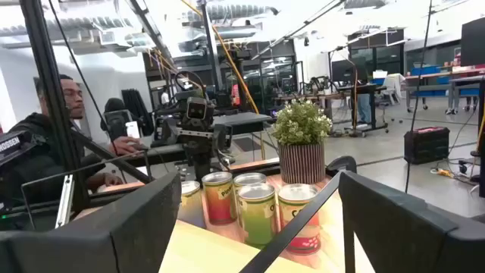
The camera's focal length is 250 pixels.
| the yellow-green can at 248,178 forward separation from the fingertips along the gripper's pointing direction | 34.7 centimeters. |
| the green can at 256,201 forward separation from the fingertips along the gripper's pointing direction | 26.0 centimeters. |
| wrist image vertical delta from the gripper's centerline to the green can at 256,201 | 19.3 centimeters down. |
